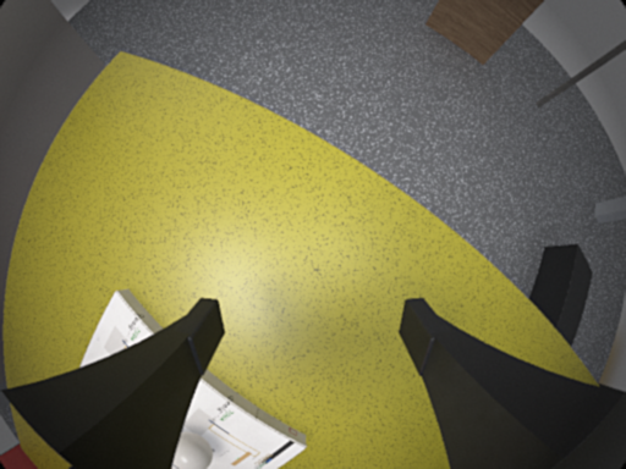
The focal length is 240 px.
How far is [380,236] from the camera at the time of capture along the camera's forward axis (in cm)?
16.8

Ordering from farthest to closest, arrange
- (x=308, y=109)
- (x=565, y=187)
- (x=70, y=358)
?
(x=565, y=187) > (x=308, y=109) > (x=70, y=358)

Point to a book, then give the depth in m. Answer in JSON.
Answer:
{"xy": [213, 403], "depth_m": 0.132}

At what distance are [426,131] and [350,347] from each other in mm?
1228

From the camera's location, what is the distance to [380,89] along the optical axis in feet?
3.52

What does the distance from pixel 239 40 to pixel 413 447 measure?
1.71 metres

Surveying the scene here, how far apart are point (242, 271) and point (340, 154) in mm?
111

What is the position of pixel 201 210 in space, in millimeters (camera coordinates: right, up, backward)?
(-81, 17, -161)

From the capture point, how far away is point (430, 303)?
166mm

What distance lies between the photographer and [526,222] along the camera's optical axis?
1.07 meters

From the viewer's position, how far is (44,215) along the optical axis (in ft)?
0.48

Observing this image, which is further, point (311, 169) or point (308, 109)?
point (308, 109)

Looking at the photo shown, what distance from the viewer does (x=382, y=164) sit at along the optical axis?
1.03 m

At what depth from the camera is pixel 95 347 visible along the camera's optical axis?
12.7 cm

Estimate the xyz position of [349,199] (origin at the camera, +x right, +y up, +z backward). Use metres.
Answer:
(0.026, 0.025, -0.169)

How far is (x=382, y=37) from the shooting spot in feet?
3.69

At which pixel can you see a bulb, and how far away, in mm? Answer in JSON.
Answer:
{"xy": [193, 452], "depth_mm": 102}

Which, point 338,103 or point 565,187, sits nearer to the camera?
point 338,103

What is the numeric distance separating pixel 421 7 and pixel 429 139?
1.45 metres
